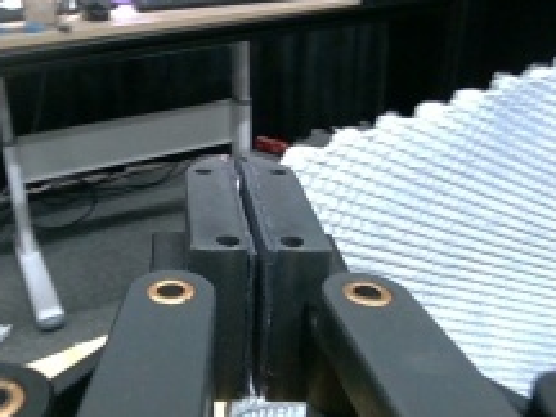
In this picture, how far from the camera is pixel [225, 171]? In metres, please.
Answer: 0.118 m.
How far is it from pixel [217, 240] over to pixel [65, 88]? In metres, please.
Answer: 1.857 m.
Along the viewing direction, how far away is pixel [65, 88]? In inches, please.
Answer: 69.2 in.
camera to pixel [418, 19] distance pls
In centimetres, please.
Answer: 143.8 cm.
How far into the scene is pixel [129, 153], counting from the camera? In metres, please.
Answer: 1.664 m.
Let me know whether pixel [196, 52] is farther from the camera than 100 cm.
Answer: Yep.
